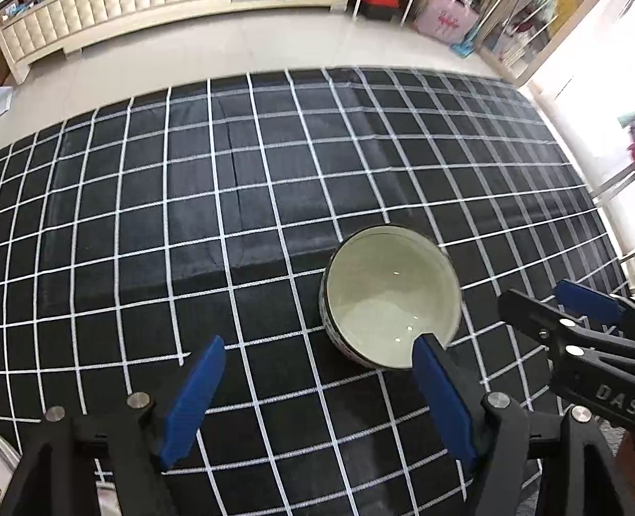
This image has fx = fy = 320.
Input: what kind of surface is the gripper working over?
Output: It's a table covered with a black cloth that has a white grid pattern.
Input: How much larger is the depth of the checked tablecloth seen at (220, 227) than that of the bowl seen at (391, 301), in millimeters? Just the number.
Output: 36
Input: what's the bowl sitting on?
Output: the black and white checked tablecloth
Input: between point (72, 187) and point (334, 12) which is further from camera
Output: point (334, 12)
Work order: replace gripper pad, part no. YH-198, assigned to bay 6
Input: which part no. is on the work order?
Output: YH-198
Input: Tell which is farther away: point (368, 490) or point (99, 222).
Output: point (99, 222)
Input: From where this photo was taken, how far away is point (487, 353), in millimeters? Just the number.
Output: 262
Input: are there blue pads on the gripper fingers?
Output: Yes, the gripper fingers have blue pads.
